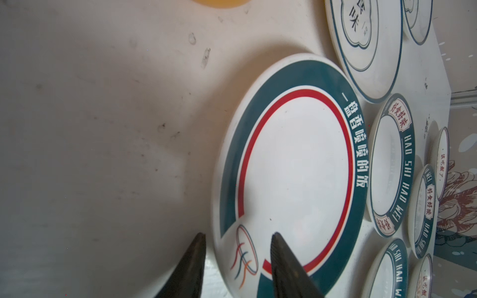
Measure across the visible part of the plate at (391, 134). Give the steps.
Physical size ≈ 17.7 cm
Edges: (388, 236), (394, 94)
Size in pixels = √((394 − 388)² + (236 − 94)²) = 142 px
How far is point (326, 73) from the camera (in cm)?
13.2
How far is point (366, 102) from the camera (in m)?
0.213
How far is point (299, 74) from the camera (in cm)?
11.7
